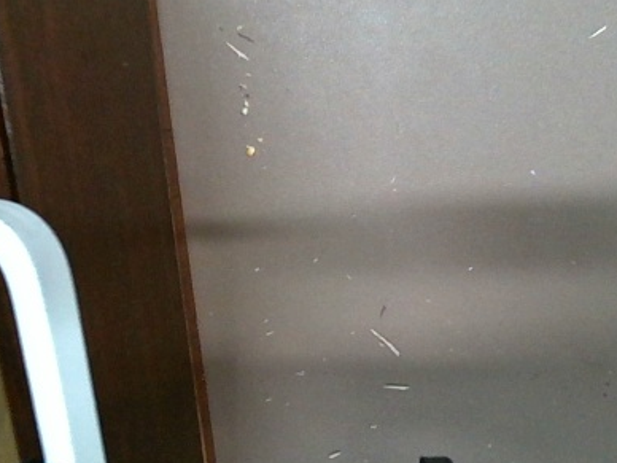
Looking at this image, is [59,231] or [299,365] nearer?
[59,231]

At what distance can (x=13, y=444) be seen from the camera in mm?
152

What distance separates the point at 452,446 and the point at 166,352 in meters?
0.136

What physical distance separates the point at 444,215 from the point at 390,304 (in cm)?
4.6

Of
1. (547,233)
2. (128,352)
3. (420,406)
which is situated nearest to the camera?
(128,352)

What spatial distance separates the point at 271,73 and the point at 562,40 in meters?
0.113

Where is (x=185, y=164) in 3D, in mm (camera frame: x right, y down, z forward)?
(-56, -30, 276)

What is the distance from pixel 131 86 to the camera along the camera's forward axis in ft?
0.782

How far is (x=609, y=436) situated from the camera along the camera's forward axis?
266 millimetres

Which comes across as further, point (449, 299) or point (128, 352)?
point (449, 299)

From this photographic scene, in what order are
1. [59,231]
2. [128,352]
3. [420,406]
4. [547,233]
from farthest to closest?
[420,406] → [547,233] → [128,352] → [59,231]

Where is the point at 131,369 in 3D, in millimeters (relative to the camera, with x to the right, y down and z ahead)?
(-67, 53, 229)

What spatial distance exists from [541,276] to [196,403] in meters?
0.164

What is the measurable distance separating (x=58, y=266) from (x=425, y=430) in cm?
20.2

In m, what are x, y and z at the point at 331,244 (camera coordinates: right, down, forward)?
(0.010, 0.006, 0.271)

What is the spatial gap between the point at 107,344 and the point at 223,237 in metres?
0.083

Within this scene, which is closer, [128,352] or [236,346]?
[128,352]

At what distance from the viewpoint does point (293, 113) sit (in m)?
0.262

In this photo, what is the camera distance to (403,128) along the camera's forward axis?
10.01 inches

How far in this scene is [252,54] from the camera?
259 millimetres

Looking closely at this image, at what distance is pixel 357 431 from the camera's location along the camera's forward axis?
11.37 inches

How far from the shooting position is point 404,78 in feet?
0.820

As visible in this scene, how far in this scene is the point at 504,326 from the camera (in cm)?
26.4
